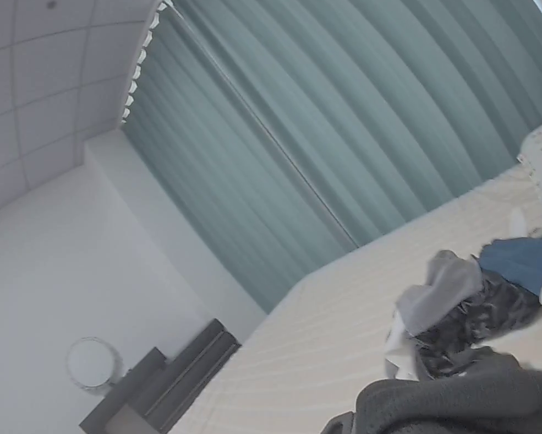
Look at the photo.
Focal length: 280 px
In the actual world, the spot at (x=312, y=262) is how far from the spot at (x=107, y=282) (feet)? Roughly is fine. Leave out the unit.
7
Compute the depth of the spot at (x=278, y=370) in camera coordinates. In feet, please. Roughly is fine. Leave out the unit.
3
Give the 3D distance separating the spot at (x=111, y=261) and the spot at (x=166, y=321). In feet, please. Roughly is fine. Leave out the unit.
3
Which one is closer to the lens, the spot at (x=107, y=282) or the spot at (x=299, y=232), in this image?
spot at (x=299, y=232)
In this picture, how far from the camera is the spot at (x=166, y=321) (feet)? Roughly is fine. Leave out the unit.
10
